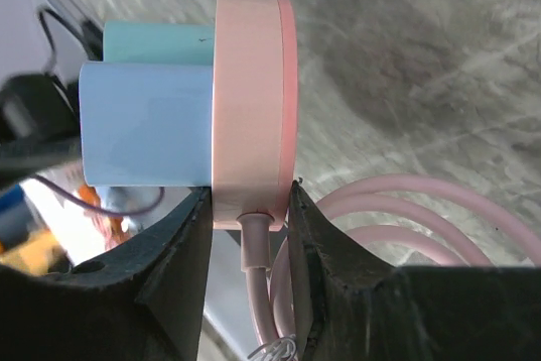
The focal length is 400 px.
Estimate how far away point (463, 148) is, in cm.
19.2
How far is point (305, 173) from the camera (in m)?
0.30
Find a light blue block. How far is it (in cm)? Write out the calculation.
Location: (146, 114)
Edges: (81, 123), (211, 125)
Size in the image = sqrt((211 - 81)^2 + (125 - 123)^2) = 130 px
Real size: about 4.1 cm
Distance = focal length * real size / size in the image = 400 * 4.1 / 130 = 12.6 cm
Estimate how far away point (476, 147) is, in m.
0.19
